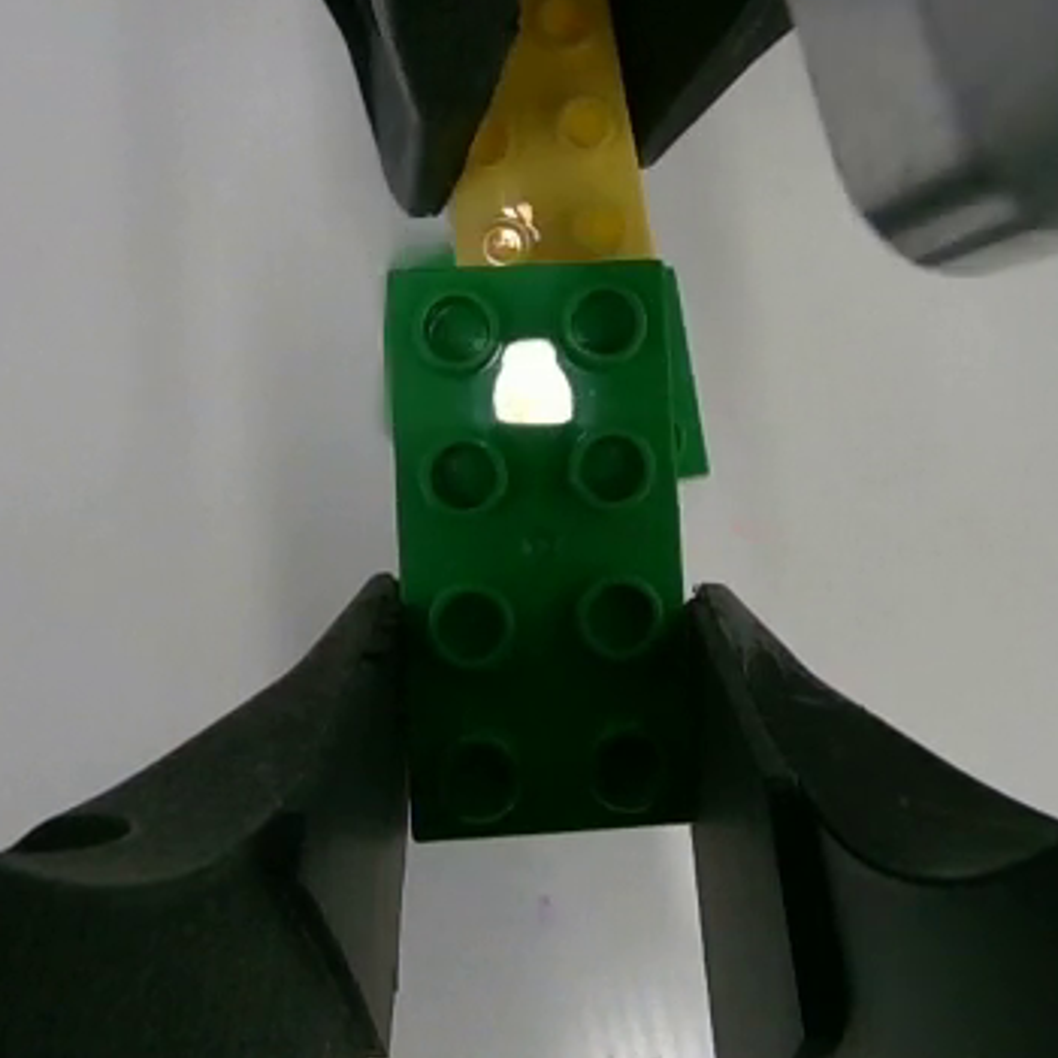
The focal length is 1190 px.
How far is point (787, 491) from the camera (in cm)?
32.3
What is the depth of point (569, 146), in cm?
18.7
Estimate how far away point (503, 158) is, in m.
0.19
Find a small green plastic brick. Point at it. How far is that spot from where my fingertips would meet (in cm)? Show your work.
Where the fingertips would meet: at (552, 618), depth ≈ 14.9 cm
Small green plastic brick: at (548, 711), depth ≈ 13.0 cm
Forward = object depth - fingertip depth = 13.0 - 14.9 = -1.9 cm
Right of the fingertips ≈ 0.0 cm
Down from the fingertips ≈ 0.7 cm
Distance = √(forward² + right² + down²) = √((-1.9)² + 0.0² + 0.7²) = 2.0 cm
